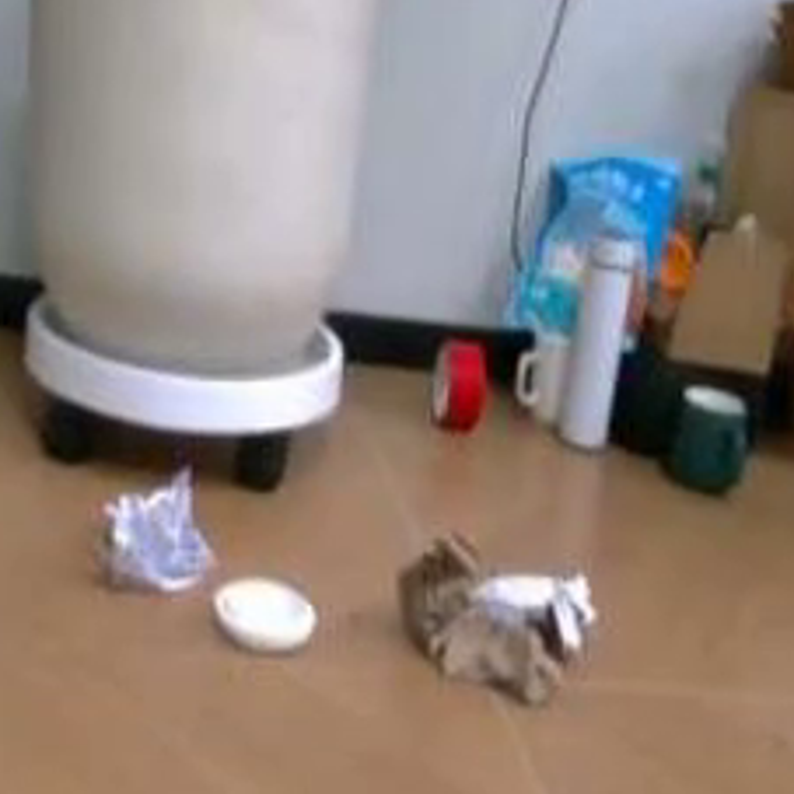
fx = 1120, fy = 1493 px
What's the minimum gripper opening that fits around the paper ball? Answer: 9.4 centimeters or so.
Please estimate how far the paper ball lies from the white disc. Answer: Estimated: 12.3 centimeters.
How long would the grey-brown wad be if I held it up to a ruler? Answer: About 17.8 centimeters.
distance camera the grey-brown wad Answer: About 102.6 centimeters from the camera.
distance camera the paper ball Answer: Approximately 108.2 centimeters.
